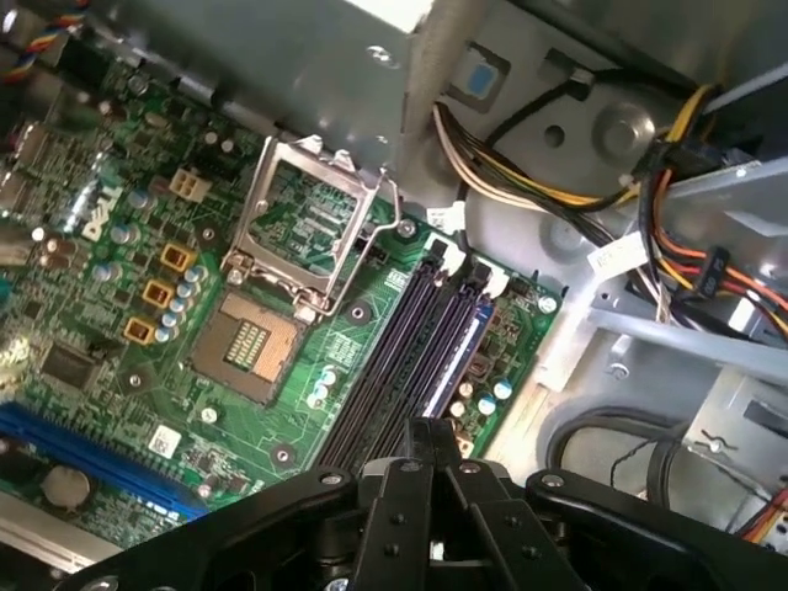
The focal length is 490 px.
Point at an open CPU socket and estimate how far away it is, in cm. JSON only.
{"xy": [246, 345], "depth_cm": 21.9}
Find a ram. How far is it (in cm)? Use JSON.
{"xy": [458, 350], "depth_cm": 20.3}
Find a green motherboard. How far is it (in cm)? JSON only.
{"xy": [111, 406], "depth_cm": 22.1}
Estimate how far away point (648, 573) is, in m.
0.089
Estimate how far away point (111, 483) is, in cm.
21.7
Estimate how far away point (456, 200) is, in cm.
22.5
